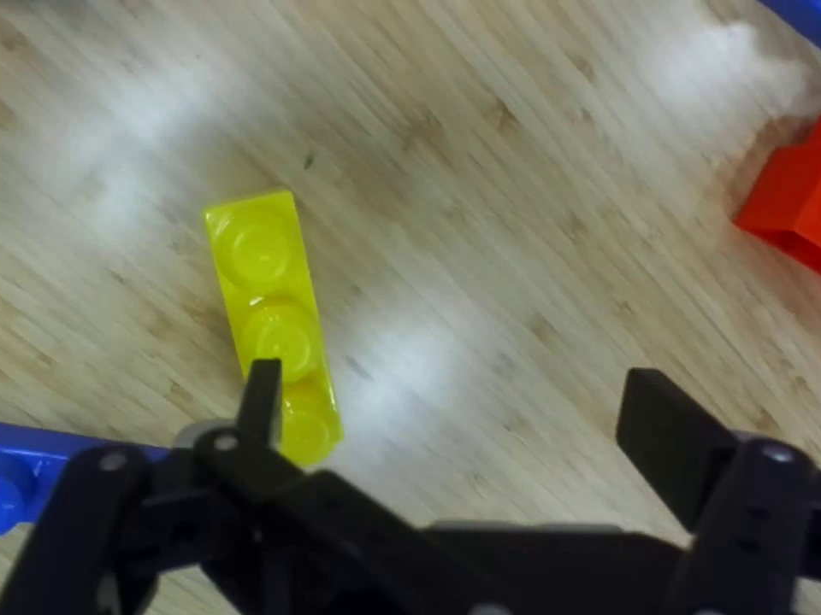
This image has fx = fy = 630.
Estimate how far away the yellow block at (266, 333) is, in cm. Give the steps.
Physical size ≈ 2.9 cm
Edges: (233, 342), (319, 321)
Size in pixels = √((319 − 233)² + (342 − 321)²) = 89 px
Distance = focal length × physical size ÷ size in pixels = 630 × 2.9 ÷ 89 = 20.5 cm
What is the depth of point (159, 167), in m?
0.231
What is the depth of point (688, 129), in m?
0.265
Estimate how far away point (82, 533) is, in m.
0.089
